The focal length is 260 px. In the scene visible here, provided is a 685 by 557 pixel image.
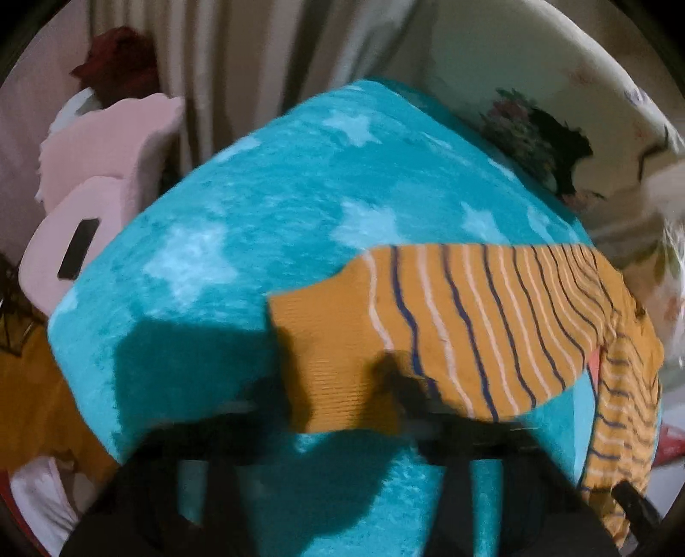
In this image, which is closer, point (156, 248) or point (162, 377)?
point (162, 377)

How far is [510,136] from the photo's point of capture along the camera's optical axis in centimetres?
25.3

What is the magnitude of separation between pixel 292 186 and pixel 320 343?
0.338 ft

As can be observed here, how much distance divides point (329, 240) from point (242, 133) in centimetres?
67.3

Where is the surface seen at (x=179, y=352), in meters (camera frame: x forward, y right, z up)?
(0.106, -0.076, -0.032)

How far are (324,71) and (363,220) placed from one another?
1.057 ft

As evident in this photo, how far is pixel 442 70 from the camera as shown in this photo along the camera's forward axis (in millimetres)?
244

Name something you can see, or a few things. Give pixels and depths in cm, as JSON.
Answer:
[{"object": "plain orange cuff", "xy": [325, 342], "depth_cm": 11.7}]

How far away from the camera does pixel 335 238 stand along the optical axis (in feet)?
0.497

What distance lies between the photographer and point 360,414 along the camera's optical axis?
10.4 cm

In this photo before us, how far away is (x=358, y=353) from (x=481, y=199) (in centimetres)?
19.5

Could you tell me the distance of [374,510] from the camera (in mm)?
92

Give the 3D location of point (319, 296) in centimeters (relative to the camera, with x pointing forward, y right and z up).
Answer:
(12.7, -1.0, -0.5)

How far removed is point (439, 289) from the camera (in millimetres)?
152

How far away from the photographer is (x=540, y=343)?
0.518 ft

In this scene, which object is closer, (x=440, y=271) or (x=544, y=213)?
(x=440, y=271)

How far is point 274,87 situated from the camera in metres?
0.364
